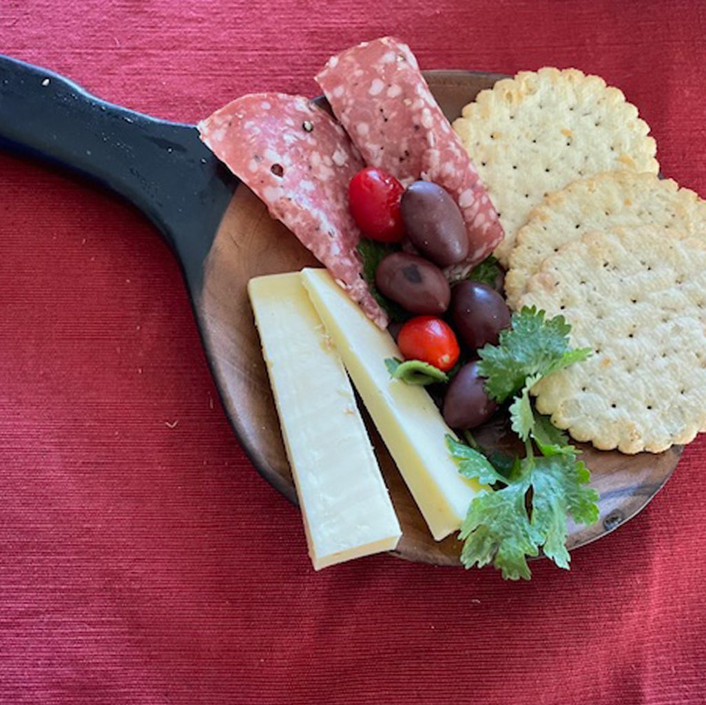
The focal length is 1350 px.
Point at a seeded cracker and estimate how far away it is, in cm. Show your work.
Pixel: (549, 138)
Endpoints: (474, 161), (637, 113)
Size in the image = √((637 − 474)² + (161 − 113)²) = 170 px
Physical size ≈ 5.8 cm
Depth = focal length × physical size / size in the image = 1350 × 5.8 / 170 = 46.1 cm
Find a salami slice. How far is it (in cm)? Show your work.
Pixel: (407, 132)
Endpoints: (344, 51), (494, 246)
Size in the image = √((494 − 344)² + (246 − 51)²) = 246 px
Physical size ≈ 8.0 cm
Depth = focal length × physical size / size in the image = 1350 × 8.0 / 246 = 43.9 cm
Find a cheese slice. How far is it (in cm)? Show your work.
Pixel: (322, 429)
Endpoints: (275, 275), (360, 554)
Size in the image = √((360 − 275)² + (554 − 275)²) = 292 px
Physical size ≈ 8.9 cm
Depth = focal length × physical size / size in the image = 1350 × 8.9 / 292 = 41.1 cm
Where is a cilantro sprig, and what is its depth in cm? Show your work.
Pixel: (533, 475)
Endpoints: (516, 579), (533, 308)
Size in the image = √((533 − 516)² + (579 − 308)²) = 272 px
Physical size ≈ 8.2 cm
Depth = focal length × physical size / size in the image = 1350 × 8.2 / 272 = 40.7 cm
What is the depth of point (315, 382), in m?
0.416
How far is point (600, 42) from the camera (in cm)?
50.7
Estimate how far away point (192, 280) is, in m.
0.430
